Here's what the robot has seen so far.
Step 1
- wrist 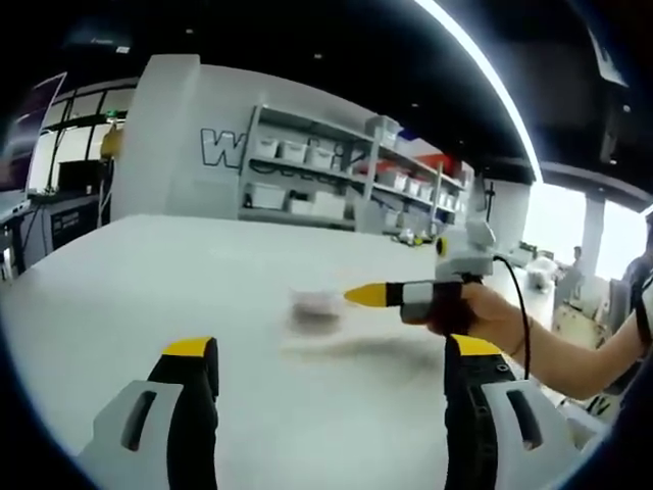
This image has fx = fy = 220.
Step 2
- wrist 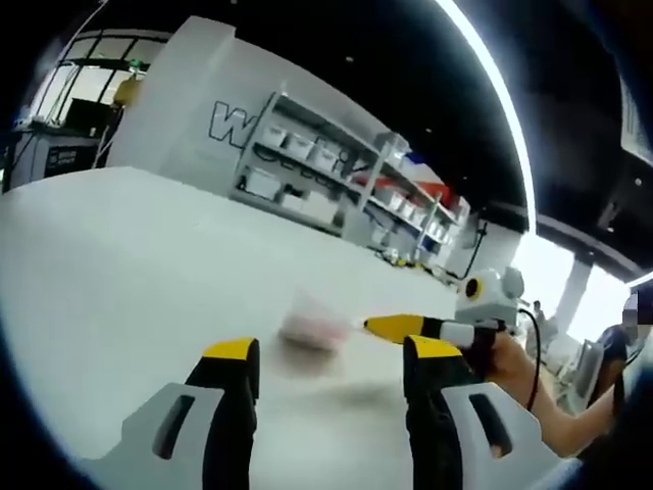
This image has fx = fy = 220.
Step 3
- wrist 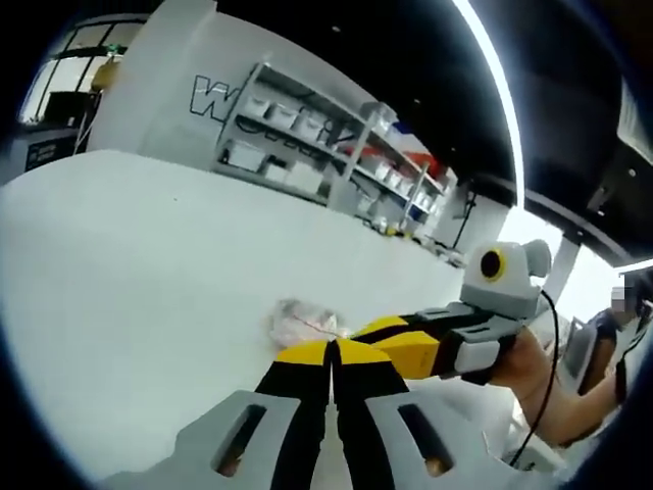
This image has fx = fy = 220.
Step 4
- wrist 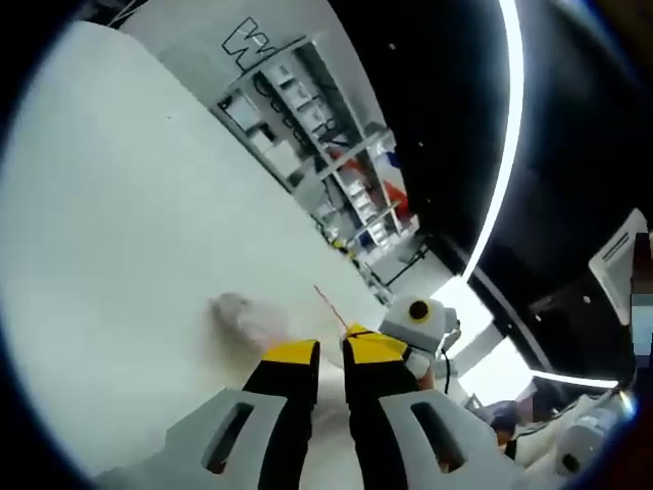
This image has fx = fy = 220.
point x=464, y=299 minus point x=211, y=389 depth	488 centimeters
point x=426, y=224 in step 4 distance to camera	531 centimeters
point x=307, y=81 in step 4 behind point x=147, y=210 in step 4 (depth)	199 centimeters
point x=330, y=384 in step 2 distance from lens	19 centimeters
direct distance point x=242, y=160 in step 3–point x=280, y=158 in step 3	71 centimeters
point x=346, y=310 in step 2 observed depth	38 centimeters
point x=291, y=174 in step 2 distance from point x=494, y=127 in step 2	310 centimeters
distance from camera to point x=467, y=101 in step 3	221 centimeters
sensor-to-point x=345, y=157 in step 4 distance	256 centimeters
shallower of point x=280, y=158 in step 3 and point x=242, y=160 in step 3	point x=242, y=160 in step 3
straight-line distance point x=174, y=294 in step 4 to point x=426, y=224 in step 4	584 centimeters
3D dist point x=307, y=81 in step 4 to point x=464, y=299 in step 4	601 centimeters
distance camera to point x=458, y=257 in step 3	145 centimeters
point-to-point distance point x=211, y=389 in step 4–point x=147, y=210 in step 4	16 centimeters
